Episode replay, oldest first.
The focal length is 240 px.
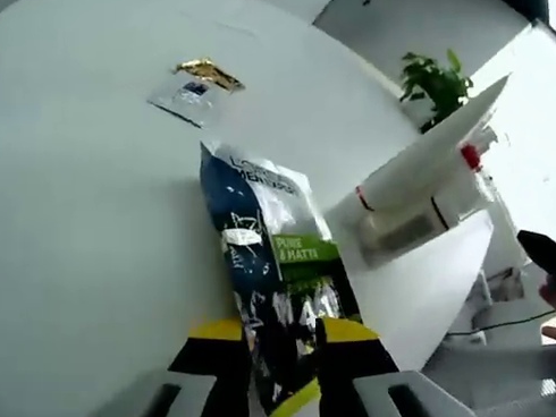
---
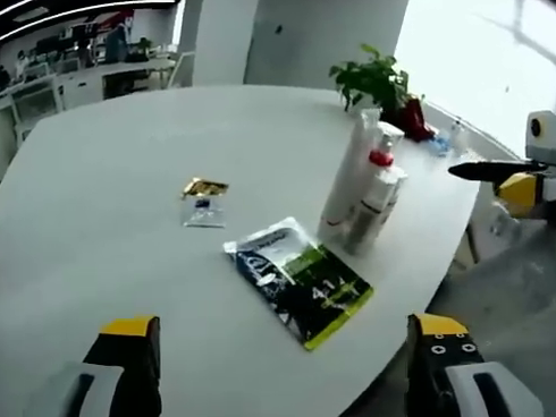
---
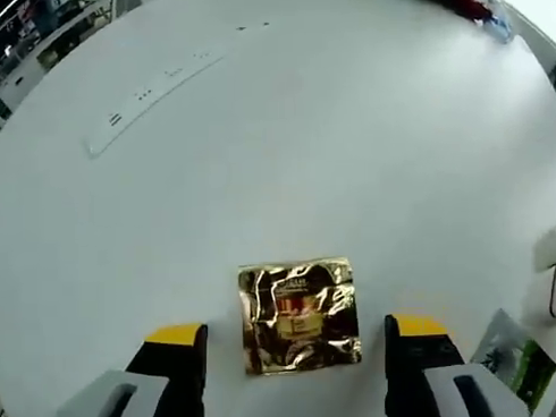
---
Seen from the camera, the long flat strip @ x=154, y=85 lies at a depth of 21 cm.
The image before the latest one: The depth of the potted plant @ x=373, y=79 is 83 cm.
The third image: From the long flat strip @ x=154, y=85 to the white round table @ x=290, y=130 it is 17 cm.
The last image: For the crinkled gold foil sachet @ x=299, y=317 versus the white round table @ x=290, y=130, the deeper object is the white round table.
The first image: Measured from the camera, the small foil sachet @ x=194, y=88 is 20 cm away.
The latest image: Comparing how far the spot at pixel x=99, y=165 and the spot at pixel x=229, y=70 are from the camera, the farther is the spot at pixel x=229, y=70.
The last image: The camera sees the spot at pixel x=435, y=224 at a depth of 14 cm.
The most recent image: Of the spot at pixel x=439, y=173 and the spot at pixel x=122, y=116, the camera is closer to the spot at pixel x=439, y=173.
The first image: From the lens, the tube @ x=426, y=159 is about 14 cm away.
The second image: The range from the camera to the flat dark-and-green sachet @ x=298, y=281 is 27 cm.
